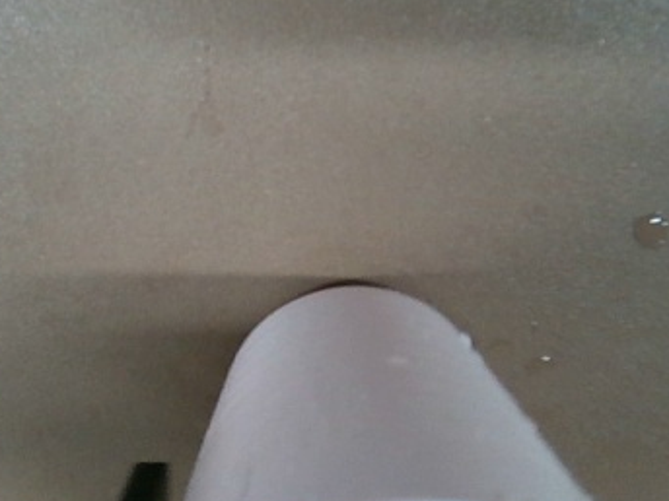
How far away from the viewer does point column 438, row 28 sit?
=> roughly 0.148 m
From this vantage point, how far off is point column 220, row 282?
=> roughly 0.166 m
Measure how far point column 220, row 282 and point column 553, row 131 are from each other.
=> roughly 0.077 m
What distance separates point column 230, row 389 from point column 162, row 447?
=> roughly 0.041 m
i need the depth for point column 162, row 447
=> roughly 0.183 m
